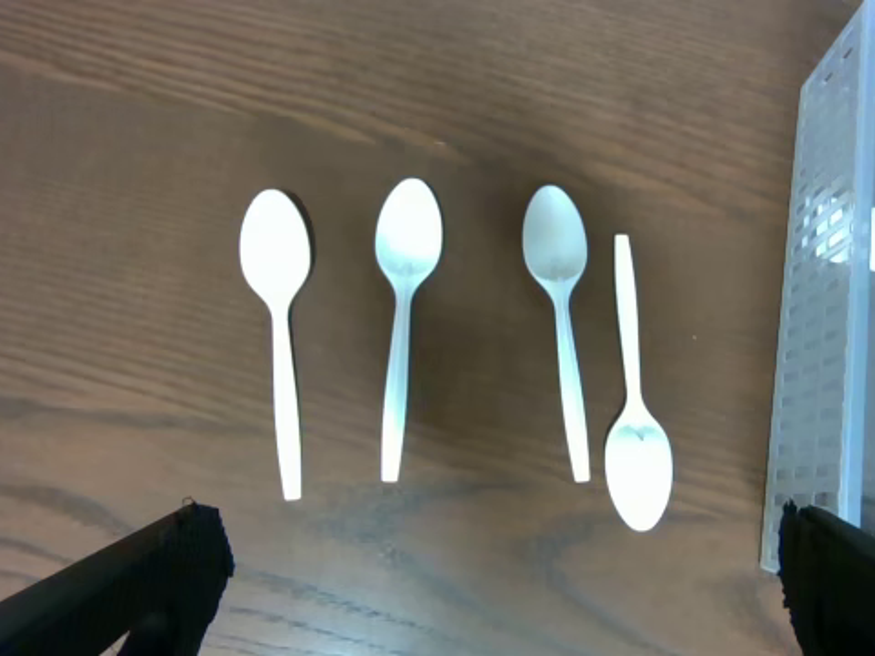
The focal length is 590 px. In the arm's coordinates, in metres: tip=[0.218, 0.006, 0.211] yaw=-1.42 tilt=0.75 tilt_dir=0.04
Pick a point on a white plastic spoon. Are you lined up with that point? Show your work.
White plastic spoon: at (276, 239)
Going straight down, the gripper lands at: (451, 515)
Offset right in the image ≈ -0.101 m
Offset up in the image ≈ 0.146 m
Image right, in the arm's axes = (cos(yaw), sin(yaw)) = (cos(-1.42), sin(-1.42)) = (0.150, -0.989)
Image up, in the arm's axes = (-sin(yaw), cos(yaw)) = (0.989, 0.150)
Move = offset right · image right + offset up · image up = -0.101 · (0.150, -0.989) + 0.146 · (0.989, 0.150) = (0.129, 0.122) m
Target = tip + move = (0.218, 0.006) + (0.129, 0.122) = (0.347, 0.128) m
Distance to move = √(0.129² + 0.122²) = 0.178 m
Lined up (within 0.02 m)? 0.178 ≥ 0.02, so no
